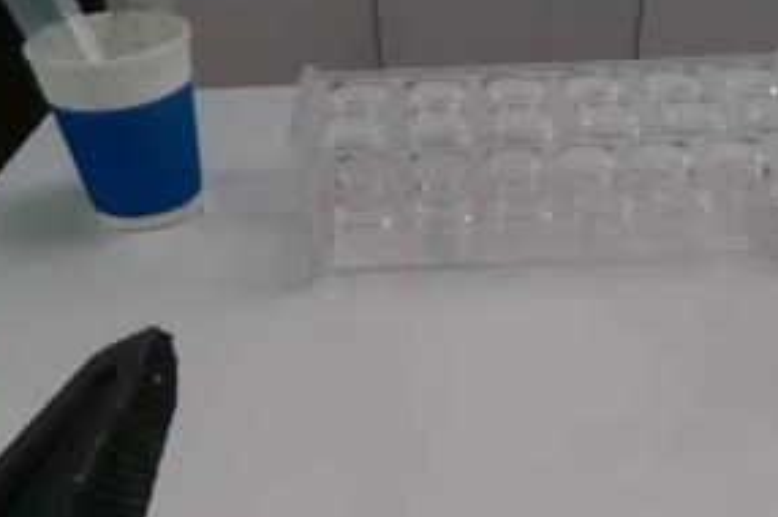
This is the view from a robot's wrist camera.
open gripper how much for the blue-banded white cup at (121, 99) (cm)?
6.3 centimetres

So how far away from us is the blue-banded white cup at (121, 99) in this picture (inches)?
16.0 inches

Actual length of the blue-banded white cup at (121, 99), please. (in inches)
4.2 inches

